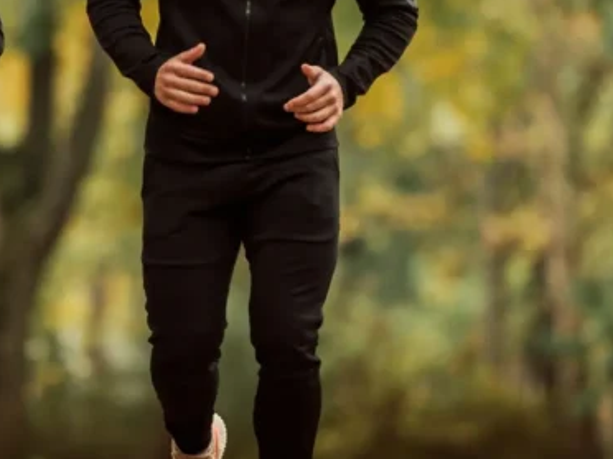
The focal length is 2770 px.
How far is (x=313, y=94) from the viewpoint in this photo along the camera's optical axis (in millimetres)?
8134

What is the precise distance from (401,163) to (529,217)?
316 cm

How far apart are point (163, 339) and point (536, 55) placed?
92.9 ft

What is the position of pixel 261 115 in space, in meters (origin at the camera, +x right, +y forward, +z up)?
(-0.13, 8.20, 0.34)

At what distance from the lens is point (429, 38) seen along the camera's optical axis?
28.5 metres

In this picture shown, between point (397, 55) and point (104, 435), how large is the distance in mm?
21961

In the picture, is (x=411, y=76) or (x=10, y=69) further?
(x=10, y=69)

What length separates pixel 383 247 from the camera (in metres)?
62.5

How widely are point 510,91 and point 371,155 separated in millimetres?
12885

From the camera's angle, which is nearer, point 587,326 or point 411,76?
point 411,76

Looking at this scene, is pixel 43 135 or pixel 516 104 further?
pixel 516 104

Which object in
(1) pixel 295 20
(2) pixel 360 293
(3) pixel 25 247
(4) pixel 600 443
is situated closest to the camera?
(1) pixel 295 20

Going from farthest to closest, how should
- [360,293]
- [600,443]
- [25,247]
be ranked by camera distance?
[360,293], [600,443], [25,247]

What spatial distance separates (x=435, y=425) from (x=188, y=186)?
23323mm

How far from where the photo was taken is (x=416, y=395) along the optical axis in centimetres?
3172

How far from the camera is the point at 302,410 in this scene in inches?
328

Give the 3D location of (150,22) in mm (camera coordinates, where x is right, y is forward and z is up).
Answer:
(-1400, 24918, 1872)

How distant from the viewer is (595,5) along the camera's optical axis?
22.8 metres

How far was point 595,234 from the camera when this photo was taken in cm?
4526

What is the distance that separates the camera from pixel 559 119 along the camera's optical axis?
122 feet

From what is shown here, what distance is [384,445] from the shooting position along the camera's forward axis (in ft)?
103

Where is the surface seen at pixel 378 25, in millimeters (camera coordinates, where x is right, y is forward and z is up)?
(221, 8549, 629)

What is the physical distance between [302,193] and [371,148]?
35.2m
